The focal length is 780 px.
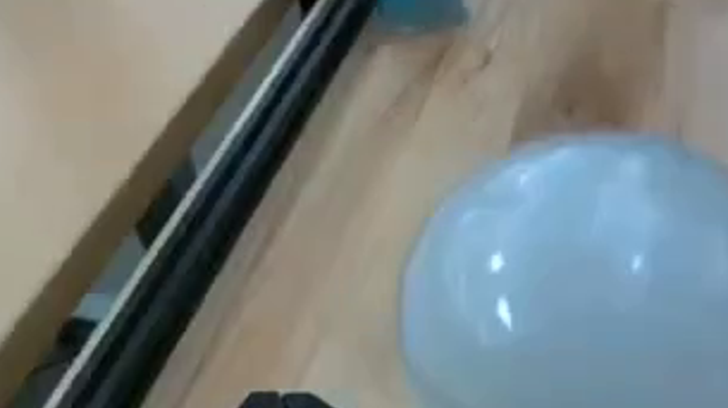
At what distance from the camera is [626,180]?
0.115 m

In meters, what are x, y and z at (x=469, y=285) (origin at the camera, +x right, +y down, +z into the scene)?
(0.014, 0.011, 0.111)

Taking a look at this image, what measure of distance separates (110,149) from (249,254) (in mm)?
126

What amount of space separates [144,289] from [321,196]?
97mm

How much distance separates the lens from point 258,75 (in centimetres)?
48.1

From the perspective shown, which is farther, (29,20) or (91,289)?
(29,20)

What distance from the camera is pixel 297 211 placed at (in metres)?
0.358

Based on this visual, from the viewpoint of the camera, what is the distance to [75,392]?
268 millimetres

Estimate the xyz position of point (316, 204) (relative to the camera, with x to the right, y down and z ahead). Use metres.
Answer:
(-0.023, 0.000, 0.361)

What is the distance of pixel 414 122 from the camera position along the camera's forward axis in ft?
1.306

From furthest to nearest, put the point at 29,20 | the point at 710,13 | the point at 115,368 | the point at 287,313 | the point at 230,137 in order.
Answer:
the point at 29,20, the point at 710,13, the point at 230,137, the point at 287,313, the point at 115,368

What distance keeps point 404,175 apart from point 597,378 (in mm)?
262

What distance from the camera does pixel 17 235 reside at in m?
0.367

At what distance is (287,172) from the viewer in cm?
38.2

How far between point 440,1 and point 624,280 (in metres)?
0.368

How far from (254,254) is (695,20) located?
249 millimetres

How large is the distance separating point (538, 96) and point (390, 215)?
103 mm

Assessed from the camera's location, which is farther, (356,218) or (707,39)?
(707,39)

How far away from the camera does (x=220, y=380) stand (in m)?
0.286

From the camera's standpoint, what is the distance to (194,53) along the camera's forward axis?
48.1 cm

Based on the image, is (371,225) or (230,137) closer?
(371,225)

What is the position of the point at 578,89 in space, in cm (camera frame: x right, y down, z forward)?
(9.8, -5.2, 39.8)

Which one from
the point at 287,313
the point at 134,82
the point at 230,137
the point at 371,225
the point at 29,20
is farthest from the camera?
the point at 29,20
